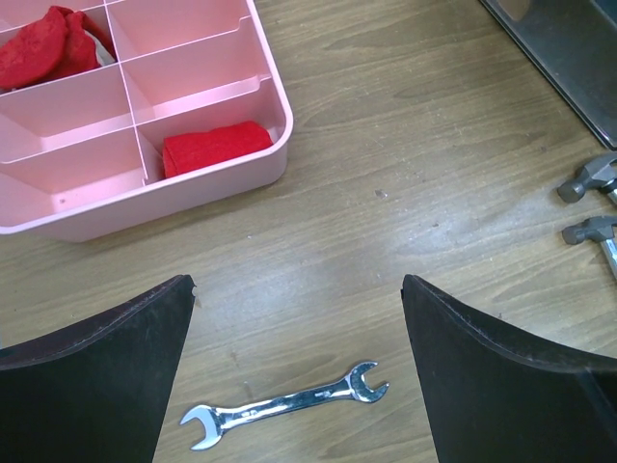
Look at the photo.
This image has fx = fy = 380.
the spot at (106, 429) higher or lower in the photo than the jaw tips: lower
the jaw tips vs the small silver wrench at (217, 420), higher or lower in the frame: higher
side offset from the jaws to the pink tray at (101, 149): left: 165 millimeters
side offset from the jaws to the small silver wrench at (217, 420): left: 71 millimeters
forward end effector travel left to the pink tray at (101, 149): 171 millimeters
